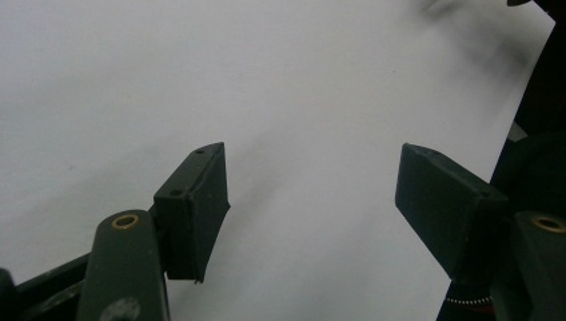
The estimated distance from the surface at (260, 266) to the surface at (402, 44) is 9 inches.
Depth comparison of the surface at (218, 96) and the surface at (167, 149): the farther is the surface at (218, 96).
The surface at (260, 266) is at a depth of 6 inches.
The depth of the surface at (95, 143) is 5 inches.
